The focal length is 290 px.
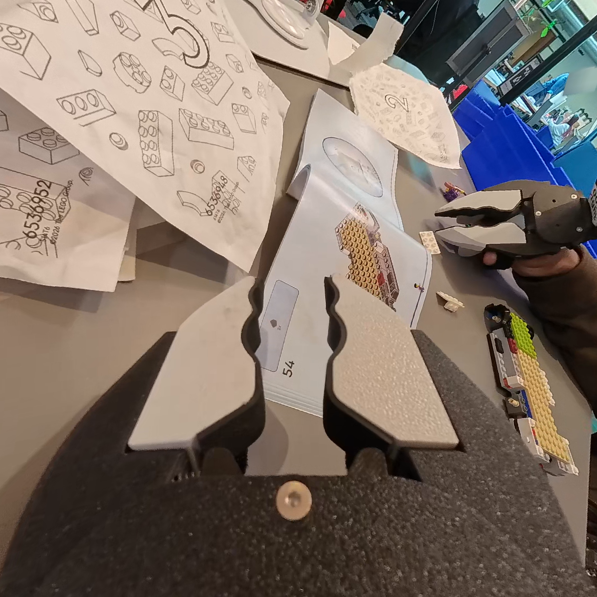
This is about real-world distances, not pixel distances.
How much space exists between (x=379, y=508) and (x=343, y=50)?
22.36 inches

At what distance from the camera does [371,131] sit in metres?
0.37

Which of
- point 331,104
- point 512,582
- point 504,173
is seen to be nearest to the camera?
point 512,582

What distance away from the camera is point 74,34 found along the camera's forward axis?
0.367ft

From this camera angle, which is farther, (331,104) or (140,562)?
(331,104)

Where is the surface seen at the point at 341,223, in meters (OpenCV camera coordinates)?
(0.030, -0.053, 0.206)

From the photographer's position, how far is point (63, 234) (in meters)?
0.12

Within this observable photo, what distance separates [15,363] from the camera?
109mm

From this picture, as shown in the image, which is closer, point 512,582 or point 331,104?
point 512,582

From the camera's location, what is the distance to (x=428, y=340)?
0.295 ft

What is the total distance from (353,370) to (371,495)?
32mm

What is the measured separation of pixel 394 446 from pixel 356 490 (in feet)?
0.05

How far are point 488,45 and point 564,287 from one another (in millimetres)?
1848

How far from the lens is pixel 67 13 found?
0.11 metres

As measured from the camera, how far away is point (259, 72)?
19.6 cm

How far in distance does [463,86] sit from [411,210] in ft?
7.98

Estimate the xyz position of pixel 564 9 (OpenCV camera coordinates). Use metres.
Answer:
(3.814, -4.134, 4.254)

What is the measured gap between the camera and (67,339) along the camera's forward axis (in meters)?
0.12

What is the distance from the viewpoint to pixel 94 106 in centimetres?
11.4

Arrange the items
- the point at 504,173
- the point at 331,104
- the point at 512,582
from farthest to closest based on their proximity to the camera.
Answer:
the point at 504,173 → the point at 331,104 → the point at 512,582

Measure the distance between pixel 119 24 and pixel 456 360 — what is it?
1.073ft

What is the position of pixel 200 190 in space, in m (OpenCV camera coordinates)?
(-0.049, -0.055, 0.149)

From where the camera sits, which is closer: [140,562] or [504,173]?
[140,562]
